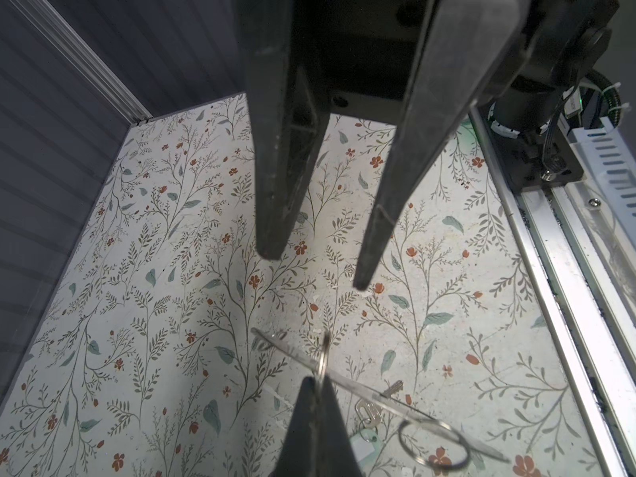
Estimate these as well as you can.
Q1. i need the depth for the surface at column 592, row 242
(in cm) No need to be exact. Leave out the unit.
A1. 27

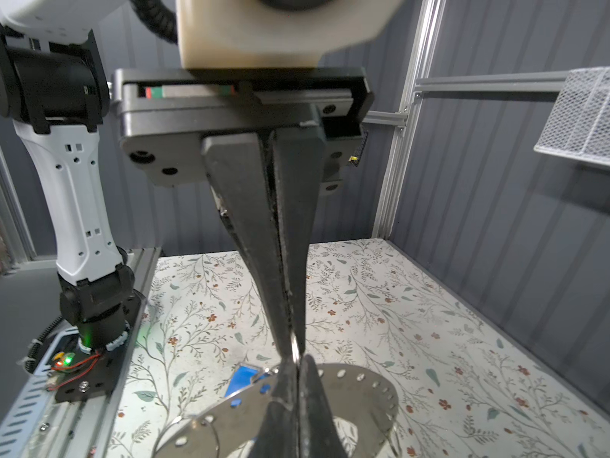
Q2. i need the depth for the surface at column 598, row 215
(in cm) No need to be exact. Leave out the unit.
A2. 44

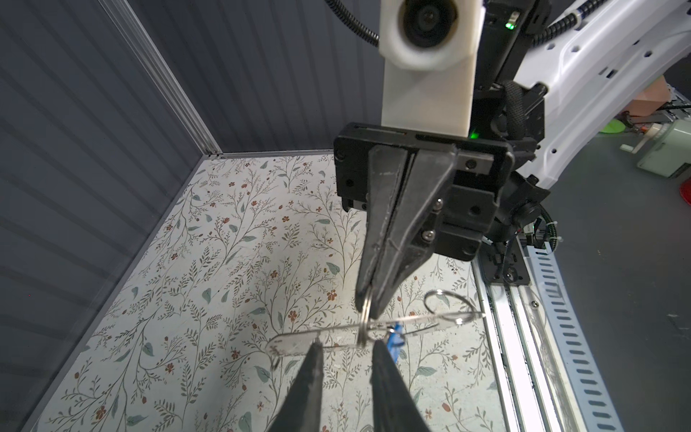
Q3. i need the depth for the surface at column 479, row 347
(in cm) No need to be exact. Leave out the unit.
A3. 36

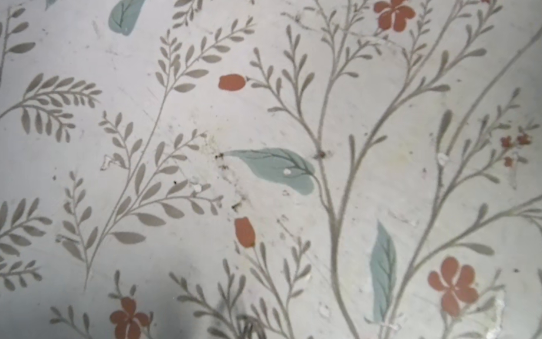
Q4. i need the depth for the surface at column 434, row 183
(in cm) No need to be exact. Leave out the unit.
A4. 15

